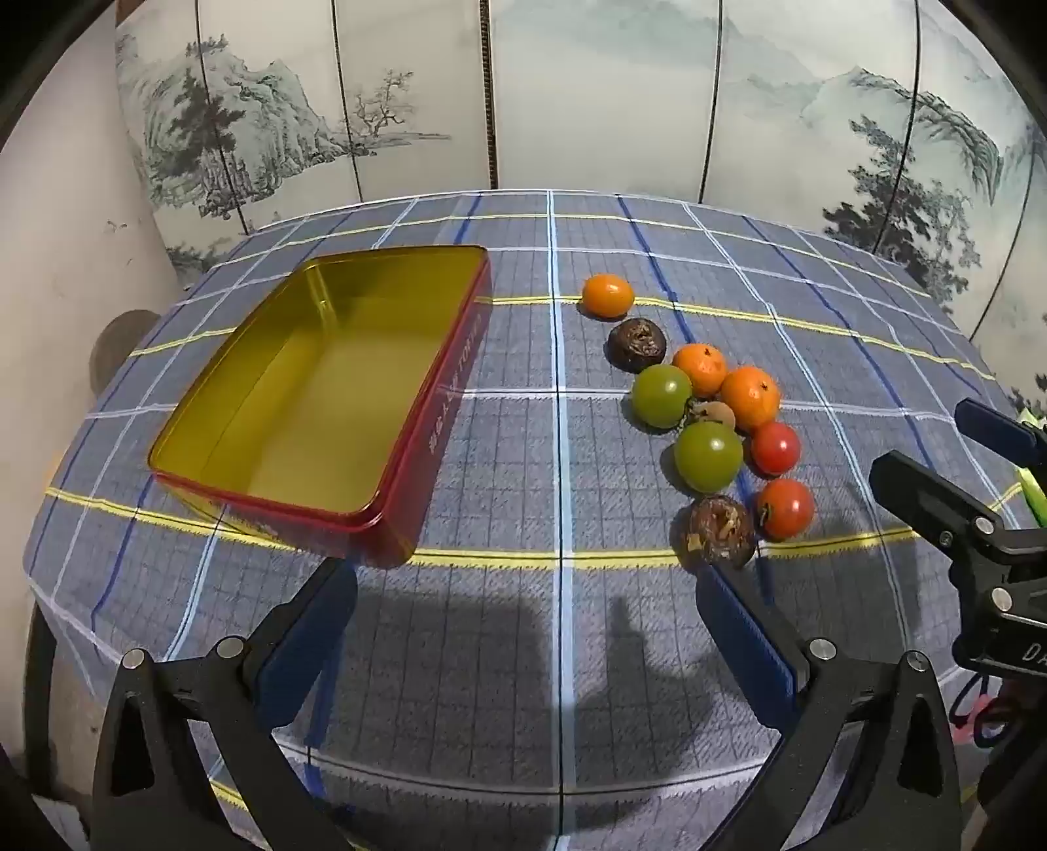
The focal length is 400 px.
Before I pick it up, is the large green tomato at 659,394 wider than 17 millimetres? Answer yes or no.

yes

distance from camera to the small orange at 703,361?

227 millimetres

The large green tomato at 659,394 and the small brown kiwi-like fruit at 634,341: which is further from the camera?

the small brown kiwi-like fruit

